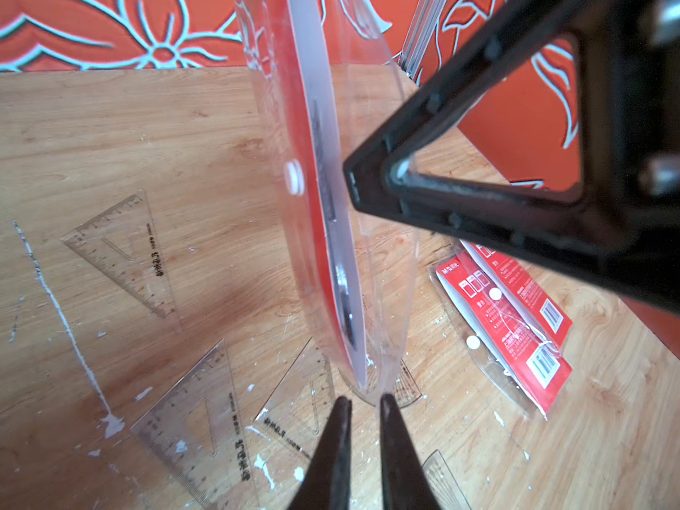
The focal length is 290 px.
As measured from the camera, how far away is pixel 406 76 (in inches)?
21.66

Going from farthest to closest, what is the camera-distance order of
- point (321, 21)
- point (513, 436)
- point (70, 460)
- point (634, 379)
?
point (634, 379) > point (513, 436) > point (70, 460) > point (321, 21)

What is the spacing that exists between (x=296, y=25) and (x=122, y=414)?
238 millimetres

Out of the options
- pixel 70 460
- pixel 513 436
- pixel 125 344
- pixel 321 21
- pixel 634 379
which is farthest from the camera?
pixel 634 379

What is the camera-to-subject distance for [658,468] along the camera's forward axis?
263mm

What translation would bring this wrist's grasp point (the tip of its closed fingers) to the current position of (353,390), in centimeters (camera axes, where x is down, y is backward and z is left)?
(5.7, -14.4, -0.4)

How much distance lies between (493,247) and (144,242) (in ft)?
0.932

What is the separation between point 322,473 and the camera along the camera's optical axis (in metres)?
0.066

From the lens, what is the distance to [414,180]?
0.083 metres

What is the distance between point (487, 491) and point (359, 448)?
0.110 meters

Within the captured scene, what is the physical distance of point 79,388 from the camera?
205 millimetres

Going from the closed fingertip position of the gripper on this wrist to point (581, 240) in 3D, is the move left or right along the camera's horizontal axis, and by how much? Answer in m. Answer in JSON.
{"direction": "right", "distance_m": 0.045}

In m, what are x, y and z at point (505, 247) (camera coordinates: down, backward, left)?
(-0.002, -0.071, -0.043)

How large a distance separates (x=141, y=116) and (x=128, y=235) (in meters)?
0.152

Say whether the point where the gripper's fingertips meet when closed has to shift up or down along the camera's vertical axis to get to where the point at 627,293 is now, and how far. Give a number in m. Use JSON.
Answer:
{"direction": "up", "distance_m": 0.040}

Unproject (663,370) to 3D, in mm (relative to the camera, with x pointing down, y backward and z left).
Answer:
(137, -328, -407)

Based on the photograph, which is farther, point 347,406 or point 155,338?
point 155,338

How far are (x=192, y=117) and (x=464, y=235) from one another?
377mm

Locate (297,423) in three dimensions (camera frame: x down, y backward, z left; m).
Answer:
(0.118, -0.221, 0.030)

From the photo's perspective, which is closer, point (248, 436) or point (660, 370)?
point (248, 436)

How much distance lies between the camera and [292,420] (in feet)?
0.726

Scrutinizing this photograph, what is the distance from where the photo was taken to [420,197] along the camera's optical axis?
0.079 metres

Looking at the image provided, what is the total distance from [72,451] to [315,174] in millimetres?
224

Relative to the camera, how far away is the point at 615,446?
265mm

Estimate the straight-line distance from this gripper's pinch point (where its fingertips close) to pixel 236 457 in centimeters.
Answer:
15.5

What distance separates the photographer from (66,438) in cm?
19.2

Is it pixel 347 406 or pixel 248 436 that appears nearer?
pixel 347 406
